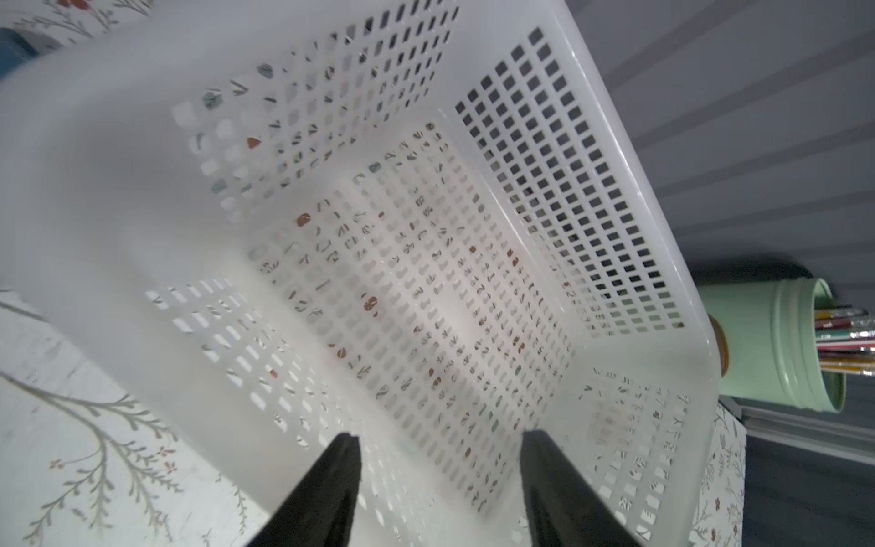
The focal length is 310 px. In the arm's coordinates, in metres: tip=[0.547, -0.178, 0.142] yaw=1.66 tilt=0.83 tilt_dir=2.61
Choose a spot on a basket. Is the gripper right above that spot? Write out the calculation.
Basket: at (616, 142)
Spot straight below the gripper: (337, 387)
Gap right in the picture ≈ 0.143 m
Gap up in the picture ≈ 0.146 m
Picture right, in the arm's axes = (cos(yaw), sin(yaw)) = (cos(1.66), sin(1.66)) = (-0.089, 0.996)
Picture up, in the arm's axes = (-sin(yaw), cos(yaw)) = (-0.996, -0.089)
Move = gap right × picture right + gap up × picture up = 0.143 × (-0.089, 0.996) + 0.146 × (-0.996, -0.089) = (-0.158, 0.129) m
New position = tip + move = (0.547, -0.178) + (-0.158, 0.129) = (0.389, -0.049) m
Length of the move = √((-0.158)² + 0.129²) = 0.204 m
Lined up (within 0.02 m)? 0.204 ≥ 0.02, so no
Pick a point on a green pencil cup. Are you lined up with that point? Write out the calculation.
Green pencil cup: at (776, 346)
Spot straight below the gripper: (337, 387)
Gap right in the picture ≈ 0.305 m
Gap up in the picture ≈ 0.021 m
Picture right, in the arm's axes = (cos(yaw), sin(yaw)) = (cos(1.66), sin(1.66)) = (-0.089, 0.996)
Picture up, in the arm's axes = (-sin(yaw), cos(yaw)) = (-0.996, -0.089)
Move = gap right × picture right + gap up × picture up = 0.305 × (-0.089, 0.996) + 0.021 × (-0.996, -0.089) = (-0.048, 0.302) m
New position = tip + move = (0.547, -0.178) + (-0.048, 0.302) = (0.499, 0.124) m
Length of the move = √((-0.048)² + 0.302²) = 0.306 m
Lined up (within 0.02 m)? 0.306 ≥ 0.02, so no
